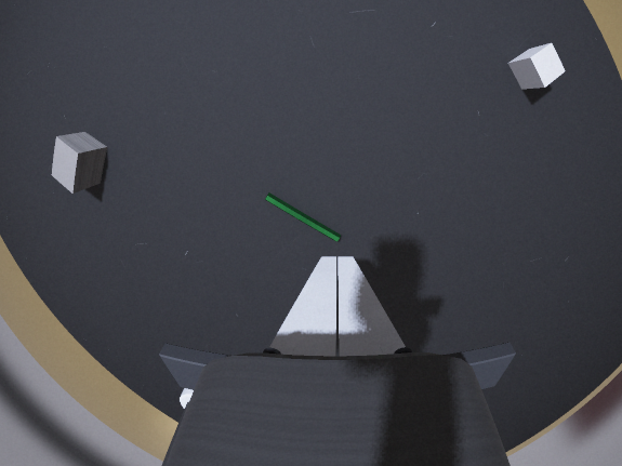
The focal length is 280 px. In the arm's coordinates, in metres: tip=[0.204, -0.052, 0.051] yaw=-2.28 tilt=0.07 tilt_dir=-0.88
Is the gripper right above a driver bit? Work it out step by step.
Driver bit: pixel (302, 217)
Going straight down, the gripper lands at: (335, 208)
Error right in the picture ≈ -0.027 m
Error up in the picture ≈ -0.006 m
Picture right, in the arm's axes = (cos(yaw), sin(yaw)) = (cos(-2.28), sin(-2.28)) = (-0.651, -0.759)
Picture up, in the arm's axes = (-sin(yaw), cos(yaw)) = (0.759, -0.651)
Move = error right · picture right + error up · picture up = -0.027 · (-0.651, -0.759) + (-0.006) · (0.759, -0.651) = (0.013, 0.024) m
New position = tip + move = (0.204, -0.052) + (0.013, 0.024) = (0.217, -0.028) m
Length of the move = √(0.013² + 0.024²) = 0.027 m
Lined up (within 0.02 m)? 0.027 ≥ 0.02, so no
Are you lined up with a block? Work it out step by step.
Block: pixel (537, 67)
Going straight down, the gripper lands at: (335, 208)
Error right in the picture ≈ 0.158 m
Error up in the picture ≈ 0.123 m
Picture right, in the arm's axes = (cos(yaw), sin(yaw)) = (cos(-2.28), sin(-2.28)) = (-0.651, -0.759)
Picture up, in the arm's axes = (-sin(yaw), cos(yaw)) = (0.759, -0.651)
Move = error right · picture right + error up · picture up = 0.158 · (-0.651, -0.759) + 0.123 · (0.759, -0.651) = (-0.010, -0.200) m
New position = tip + move = (0.204, -0.052) + (-0.010, -0.200) = (0.194, -0.252) m
Length of the move = √((-0.010)² + (-0.200)²) = 0.200 m
Lined up (within 0.02 m)? 0.200 ≥ 0.02, so no
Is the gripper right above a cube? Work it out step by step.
Cube: pixel (78, 161)
Going straight down, the gripper lands at: (335, 208)
Error right in the picture ≈ -0.229 m
Error up in the picture ≈ 0.055 m
Picture right, in the arm's axes = (cos(yaw), sin(yaw)) = (cos(-2.28), sin(-2.28)) = (-0.651, -0.759)
Picture up, in the arm's axes = (-sin(yaw), cos(yaw)) = (0.759, -0.651)
Move = error right · picture right + error up · picture up = -0.229 · (-0.651, -0.759) + 0.055 · (0.759, -0.651) = (0.191, 0.138) m
New position = tip + move = (0.204, -0.052) + (0.191, 0.138) = (0.395, 0.086) m
Length of the move = √(0.191² + 0.138²) = 0.236 m
Lined up (within 0.02 m)? 0.236 ≥ 0.02, so no
